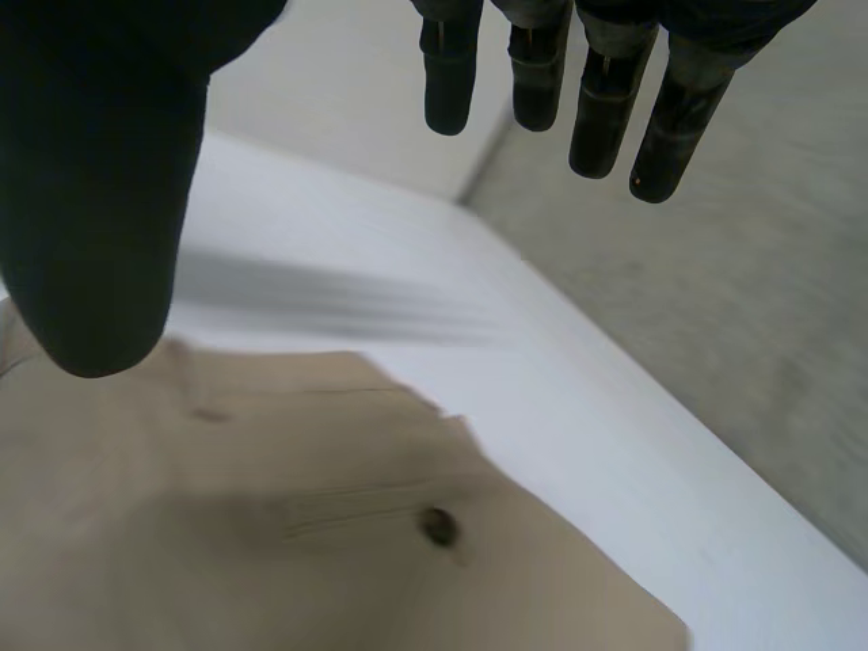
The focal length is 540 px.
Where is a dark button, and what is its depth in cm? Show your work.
Location: (436, 526)
Edges: (422, 510), (456, 543)
Span in pixels = sqrt((456 - 422)^2 + (543 - 510)^2) = 47 px
True span: about 2.6 cm
Depth = focal length * true span / span in pixels = 540 * 2.6 / 47 = 29.9 cm
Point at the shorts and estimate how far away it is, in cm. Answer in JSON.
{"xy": [271, 529], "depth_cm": 24.7}
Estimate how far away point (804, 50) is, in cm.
61.1
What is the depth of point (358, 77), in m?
0.75
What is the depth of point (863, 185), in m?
0.56
